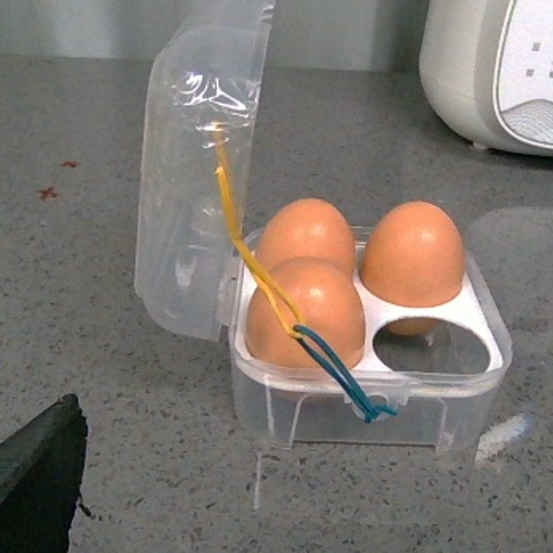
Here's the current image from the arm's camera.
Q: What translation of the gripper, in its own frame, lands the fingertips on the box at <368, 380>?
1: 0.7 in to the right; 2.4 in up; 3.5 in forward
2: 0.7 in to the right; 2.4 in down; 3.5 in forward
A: 2
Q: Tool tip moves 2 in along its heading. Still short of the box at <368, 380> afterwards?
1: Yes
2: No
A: 1
